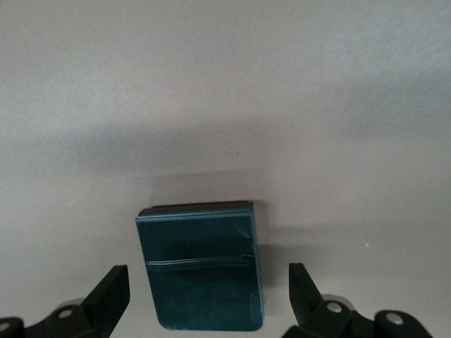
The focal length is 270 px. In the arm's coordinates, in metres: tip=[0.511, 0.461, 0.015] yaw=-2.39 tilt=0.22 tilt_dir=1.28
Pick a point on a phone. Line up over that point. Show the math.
Phone: at (200, 266)
Where the gripper would land: (209, 269)
Error right in the picture ≈ -0.005 m
Error up in the picture ≈ 0.003 m
Picture right, in the arm's axes = (cos(yaw), sin(yaw)) = (cos(-2.39), sin(-2.39)) = (-0.731, -0.683)
Picture up, in the arm's axes = (-sin(yaw), cos(yaw)) = (0.683, -0.731)
Move = error right × picture right + error up × picture up = -0.005 × (-0.731, -0.683) + 0.003 × (0.683, -0.731) = (0.006, 0.001) m
New position = tip + move = (0.511, 0.461) + (0.006, 0.001) = (0.517, 0.462) m
Distance to move = √(0.006² + 0.001²) = 0.006 m
Lined up to begin with (within 0.02 m)? 0.006 < 0.02, so yes
